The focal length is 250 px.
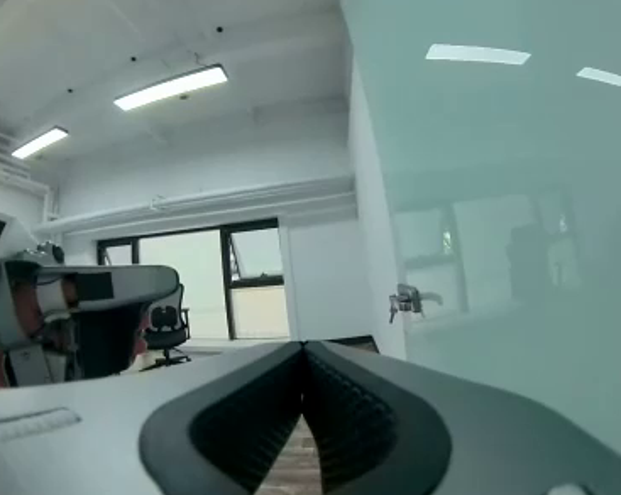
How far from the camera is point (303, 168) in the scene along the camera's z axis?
9.686ft

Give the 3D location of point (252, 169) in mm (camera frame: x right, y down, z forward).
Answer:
(-710, -953, 2995)

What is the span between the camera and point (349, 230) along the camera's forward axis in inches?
118.83

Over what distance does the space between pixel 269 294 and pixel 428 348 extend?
2.786 m

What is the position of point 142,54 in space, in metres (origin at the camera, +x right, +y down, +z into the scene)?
(-1.664, -1.864, 1.812)

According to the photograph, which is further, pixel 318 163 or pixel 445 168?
pixel 318 163

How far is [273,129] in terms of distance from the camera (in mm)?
2981

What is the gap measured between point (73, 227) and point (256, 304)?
299.8 cm

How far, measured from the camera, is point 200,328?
3.357m

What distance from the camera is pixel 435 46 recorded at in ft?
1.104

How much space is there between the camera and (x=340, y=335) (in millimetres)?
3030

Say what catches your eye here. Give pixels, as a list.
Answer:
- door (572, 213)

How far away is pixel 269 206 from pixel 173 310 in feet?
5.388

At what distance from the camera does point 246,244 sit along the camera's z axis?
330.4 centimetres

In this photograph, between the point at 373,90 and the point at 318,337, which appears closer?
the point at 373,90

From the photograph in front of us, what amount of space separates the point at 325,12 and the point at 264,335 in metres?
3.698

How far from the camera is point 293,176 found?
296.0cm

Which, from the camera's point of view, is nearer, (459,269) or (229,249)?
(459,269)
